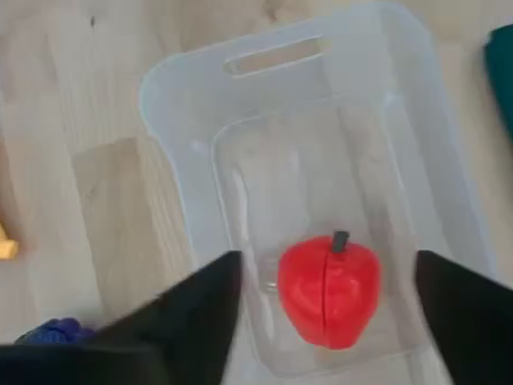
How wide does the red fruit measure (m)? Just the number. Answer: 0.052
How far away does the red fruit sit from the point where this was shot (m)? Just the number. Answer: 0.187
